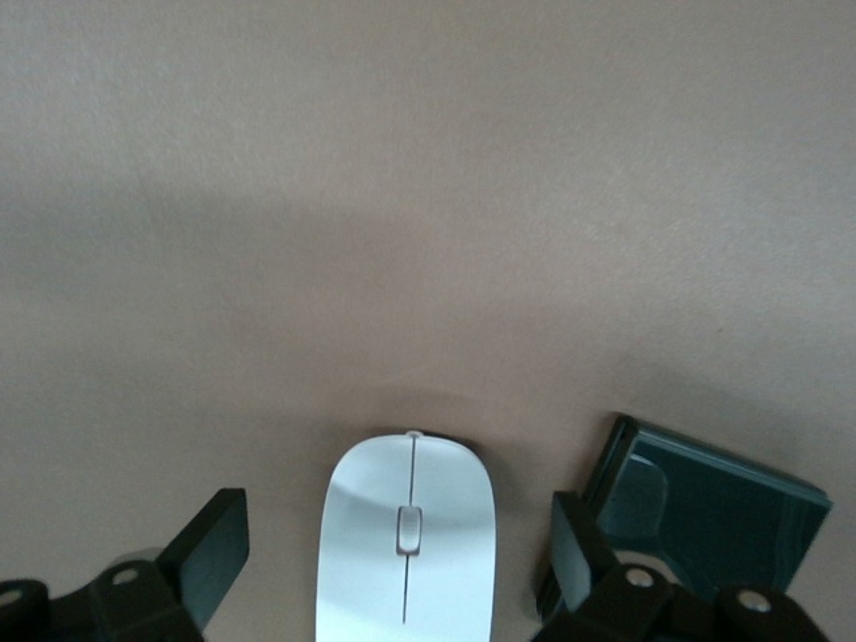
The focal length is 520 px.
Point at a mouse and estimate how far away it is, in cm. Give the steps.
Position in the image: (408, 520)
Edge pixels: (320, 536), (495, 536)
Apparent size = 495 - 320 = 175 px
Real size: about 5.4 cm
Depth = focal length * real size / apparent size = 520 * 5.4 / 175 = 16.0 cm
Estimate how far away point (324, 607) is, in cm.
16.1
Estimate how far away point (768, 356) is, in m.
0.17
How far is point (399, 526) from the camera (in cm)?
15.8
